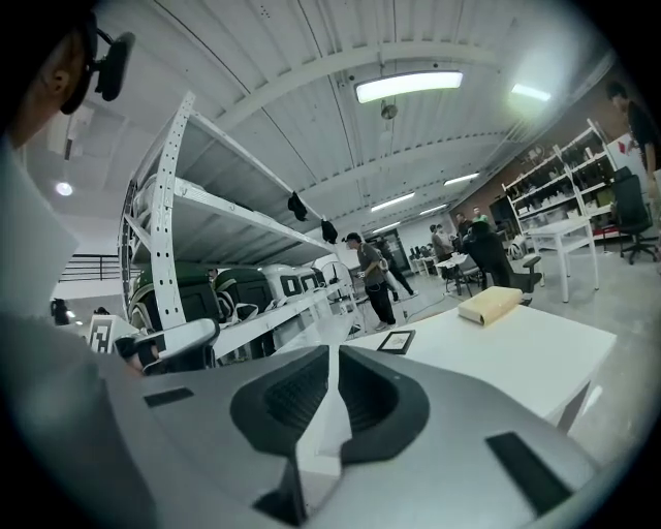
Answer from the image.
Where along the depth axis is the spot at column 416, row 141, counting from the camera, in meters?
=> 2.07 m
is the spot at column 282, row 218 more distant from the lens than the spot at column 405, row 178
Return a boolean.
=> false
Give the 3D distance separating the spot at column 405, row 178 and the spot at column 282, row 218. [meters]
=> 3.15 m
Give me the depth of the spot at column 461, row 275. [meters]
=> 2.25 m
